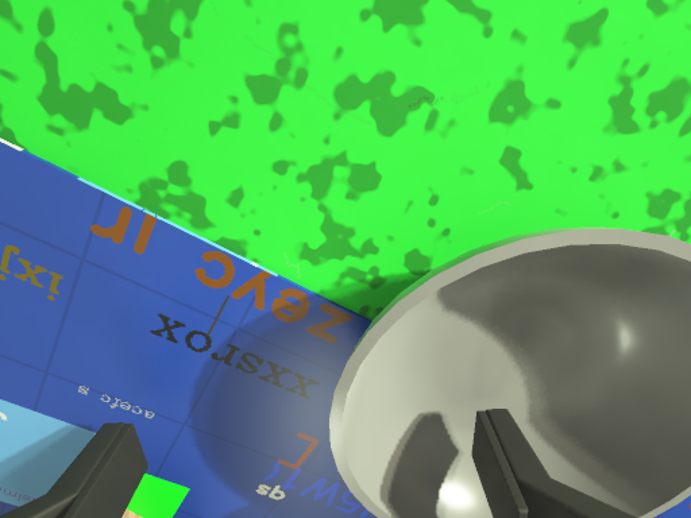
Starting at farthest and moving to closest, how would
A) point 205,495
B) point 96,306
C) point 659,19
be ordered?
1. point 205,495
2. point 96,306
3. point 659,19

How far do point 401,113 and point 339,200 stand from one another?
25mm

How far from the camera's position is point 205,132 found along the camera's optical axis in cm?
9.2

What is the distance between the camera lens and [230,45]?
0.275 ft

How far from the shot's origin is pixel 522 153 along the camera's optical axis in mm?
94

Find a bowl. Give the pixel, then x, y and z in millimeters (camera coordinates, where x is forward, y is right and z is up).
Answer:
(535, 358), at (114, 56, -29)

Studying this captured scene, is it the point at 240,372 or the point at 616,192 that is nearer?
the point at 616,192

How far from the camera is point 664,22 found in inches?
3.24

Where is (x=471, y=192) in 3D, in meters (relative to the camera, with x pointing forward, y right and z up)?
(0.098, 0.032, 0.017)

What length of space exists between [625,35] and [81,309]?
0.15 meters

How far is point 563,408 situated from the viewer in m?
0.12

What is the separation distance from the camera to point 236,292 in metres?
0.11

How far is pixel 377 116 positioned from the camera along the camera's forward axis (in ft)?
0.30

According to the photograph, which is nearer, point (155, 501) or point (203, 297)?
point (203, 297)

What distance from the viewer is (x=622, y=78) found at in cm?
8.7

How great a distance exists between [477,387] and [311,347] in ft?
0.17

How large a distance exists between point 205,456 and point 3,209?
0.10 meters

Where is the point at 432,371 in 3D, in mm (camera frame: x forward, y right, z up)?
(116, 26, -34)
